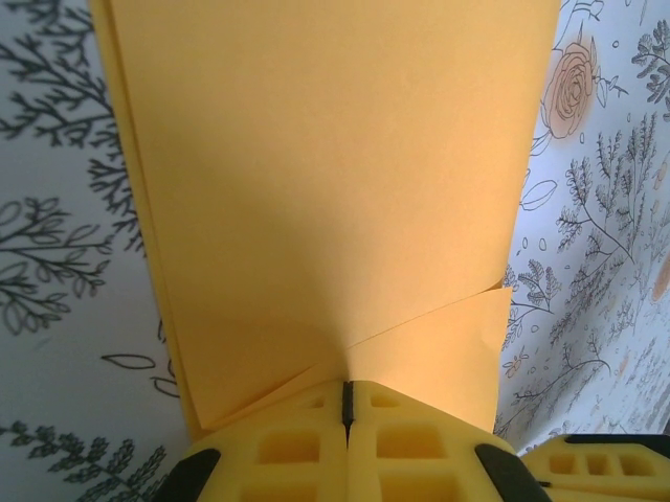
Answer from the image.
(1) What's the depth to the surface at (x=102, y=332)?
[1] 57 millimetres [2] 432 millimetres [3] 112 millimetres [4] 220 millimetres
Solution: 1
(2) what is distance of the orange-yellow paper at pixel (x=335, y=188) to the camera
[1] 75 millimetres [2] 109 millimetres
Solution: 1
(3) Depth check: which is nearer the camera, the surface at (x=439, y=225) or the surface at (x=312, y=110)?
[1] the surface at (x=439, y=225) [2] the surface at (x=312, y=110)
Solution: 2
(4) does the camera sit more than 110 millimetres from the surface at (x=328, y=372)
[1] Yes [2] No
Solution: 2
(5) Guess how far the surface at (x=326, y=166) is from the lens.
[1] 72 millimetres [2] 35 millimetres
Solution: 1
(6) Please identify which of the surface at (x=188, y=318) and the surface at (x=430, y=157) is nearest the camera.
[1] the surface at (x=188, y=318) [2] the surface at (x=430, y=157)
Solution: 1
